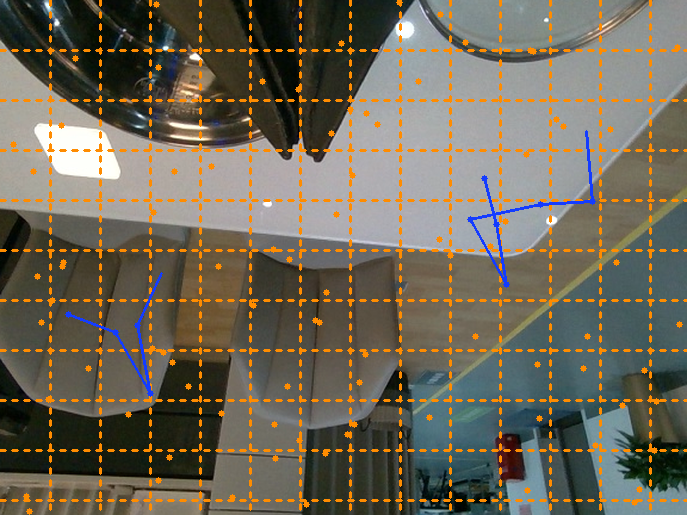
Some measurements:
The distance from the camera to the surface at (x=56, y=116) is 0.576 meters.
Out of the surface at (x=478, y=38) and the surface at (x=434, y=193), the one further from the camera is the surface at (x=434, y=193).
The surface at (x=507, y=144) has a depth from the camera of 0.605 meters.
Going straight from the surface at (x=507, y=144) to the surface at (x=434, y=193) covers 0.132 meters.
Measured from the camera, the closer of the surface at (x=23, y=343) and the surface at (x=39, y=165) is the surface at (x=39, y=165).
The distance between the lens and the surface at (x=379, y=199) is 0.715 meters.
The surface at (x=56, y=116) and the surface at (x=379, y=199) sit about 0.439 meters from each other.
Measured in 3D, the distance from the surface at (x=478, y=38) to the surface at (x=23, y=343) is 1.223 meters.
